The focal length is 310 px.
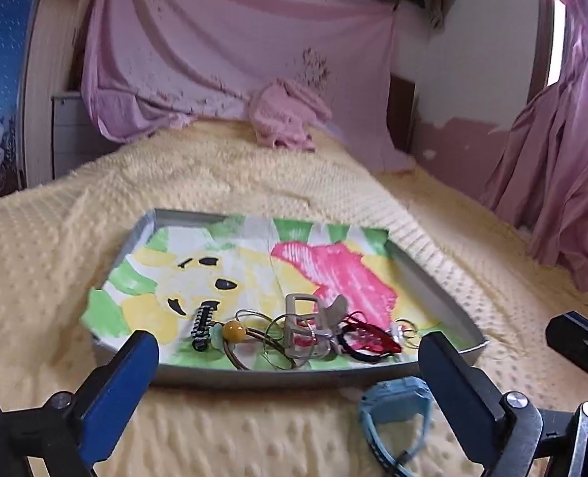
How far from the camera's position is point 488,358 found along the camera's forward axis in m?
0.282

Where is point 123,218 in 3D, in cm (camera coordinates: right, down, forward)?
(-22.9, -2.8, 37.6)

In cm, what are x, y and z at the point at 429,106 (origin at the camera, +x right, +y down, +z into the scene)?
(80.1, -78.0, 160.8)

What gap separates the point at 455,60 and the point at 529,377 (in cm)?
169.3

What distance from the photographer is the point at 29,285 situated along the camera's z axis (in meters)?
0.210

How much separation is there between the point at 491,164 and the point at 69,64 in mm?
1967

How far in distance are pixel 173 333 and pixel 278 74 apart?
5.093ft

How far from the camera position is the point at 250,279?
332 mm

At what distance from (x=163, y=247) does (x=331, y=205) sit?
369 mm

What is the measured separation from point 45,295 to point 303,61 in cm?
164.2

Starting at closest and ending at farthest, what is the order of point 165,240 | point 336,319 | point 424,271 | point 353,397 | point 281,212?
point 353,397 < point 336,319 < point 165,240 < point 424,271 < point 281,212

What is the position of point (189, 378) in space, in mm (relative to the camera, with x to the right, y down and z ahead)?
(-66, 89, 177)

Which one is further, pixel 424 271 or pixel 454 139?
pixel 454 139

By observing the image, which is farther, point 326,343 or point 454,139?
point 454,139

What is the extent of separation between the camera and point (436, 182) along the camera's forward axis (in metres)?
1.303

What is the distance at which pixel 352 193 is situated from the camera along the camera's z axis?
28.96 inches

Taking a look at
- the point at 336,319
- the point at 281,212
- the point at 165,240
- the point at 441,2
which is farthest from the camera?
the point at 441,2

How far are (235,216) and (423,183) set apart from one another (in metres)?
1.158

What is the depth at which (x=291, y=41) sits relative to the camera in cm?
144.2

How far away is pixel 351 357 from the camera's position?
0.256 metres

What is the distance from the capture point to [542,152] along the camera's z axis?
0.778m

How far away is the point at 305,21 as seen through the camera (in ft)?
4.659

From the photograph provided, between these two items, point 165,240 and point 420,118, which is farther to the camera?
point 420,118
